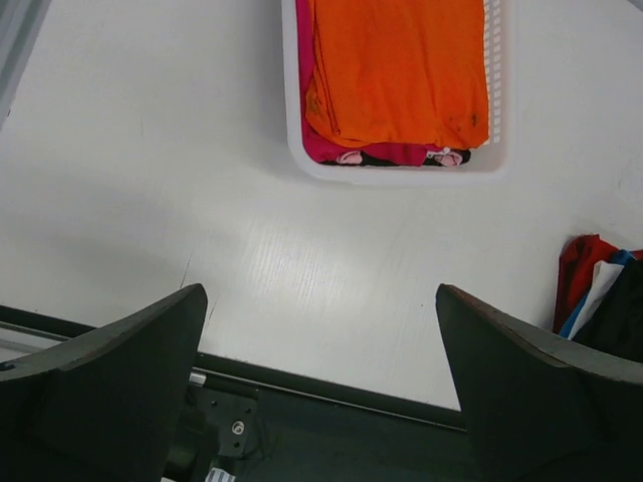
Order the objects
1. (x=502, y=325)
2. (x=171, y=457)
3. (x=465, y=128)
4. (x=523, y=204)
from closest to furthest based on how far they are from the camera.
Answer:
(x=502, y=325) < (x=171, y=457) < (x=465, y=128) < (x=523, y=204)

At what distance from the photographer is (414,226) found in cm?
51.6

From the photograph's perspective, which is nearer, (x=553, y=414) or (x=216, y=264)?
(x=553, y=414)

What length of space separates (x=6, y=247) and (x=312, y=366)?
1.130 feet

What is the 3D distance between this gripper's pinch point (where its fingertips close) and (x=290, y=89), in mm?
263

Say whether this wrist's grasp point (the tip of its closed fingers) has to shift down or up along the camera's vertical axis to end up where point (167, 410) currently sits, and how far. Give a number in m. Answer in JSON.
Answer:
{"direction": "down", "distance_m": 0.030}

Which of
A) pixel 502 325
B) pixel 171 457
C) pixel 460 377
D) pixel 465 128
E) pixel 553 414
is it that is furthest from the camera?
pixel 465 128

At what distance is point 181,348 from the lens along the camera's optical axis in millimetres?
125

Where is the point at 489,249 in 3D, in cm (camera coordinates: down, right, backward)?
(0.3, 23.4, -55.5)

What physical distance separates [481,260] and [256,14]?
1.393 feet

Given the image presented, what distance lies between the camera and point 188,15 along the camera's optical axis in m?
0.422

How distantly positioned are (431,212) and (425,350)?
18.6 cm

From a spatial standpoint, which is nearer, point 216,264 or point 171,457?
point 171,457

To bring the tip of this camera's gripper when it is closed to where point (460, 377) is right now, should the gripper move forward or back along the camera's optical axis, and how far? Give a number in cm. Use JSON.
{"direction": "back", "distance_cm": 2.5}

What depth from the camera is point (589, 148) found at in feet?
1.992

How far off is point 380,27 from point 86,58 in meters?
0.299

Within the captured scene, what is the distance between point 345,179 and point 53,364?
0.321m

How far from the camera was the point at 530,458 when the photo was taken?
0.082m

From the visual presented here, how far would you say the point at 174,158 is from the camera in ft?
1.390

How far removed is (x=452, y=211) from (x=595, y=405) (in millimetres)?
494

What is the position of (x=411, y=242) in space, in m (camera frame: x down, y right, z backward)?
(-0.006, 0.114, -0.515)

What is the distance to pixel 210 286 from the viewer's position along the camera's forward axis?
440 mm

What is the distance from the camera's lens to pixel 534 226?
0.578 metres

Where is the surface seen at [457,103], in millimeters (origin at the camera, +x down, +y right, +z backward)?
(-160, 149, -437)

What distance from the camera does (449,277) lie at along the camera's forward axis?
0.535m

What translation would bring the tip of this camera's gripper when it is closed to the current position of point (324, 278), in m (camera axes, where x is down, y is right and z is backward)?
(0.021, 0.002, -0.331)

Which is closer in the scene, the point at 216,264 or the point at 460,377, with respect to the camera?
the point at 460,377
